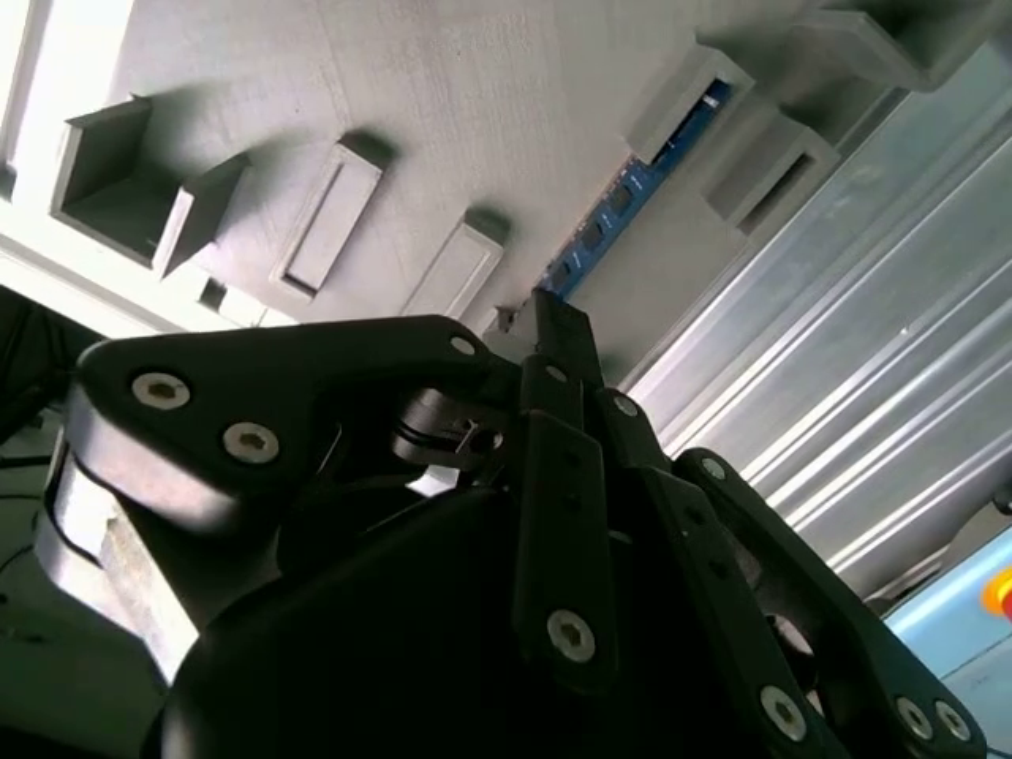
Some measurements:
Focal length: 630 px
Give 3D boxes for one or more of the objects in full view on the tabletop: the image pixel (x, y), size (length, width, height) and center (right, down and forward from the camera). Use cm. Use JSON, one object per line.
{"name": "gray rectangular block", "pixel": [679, 84], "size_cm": [3.6, 1.5, 2.4], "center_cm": [5.1, -8.5, 18.7]}
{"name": "gray rectangular block", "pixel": [772, 174], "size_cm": [3.4, 1.9, 2.5], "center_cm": [8.3, -6.5, 19.9]}

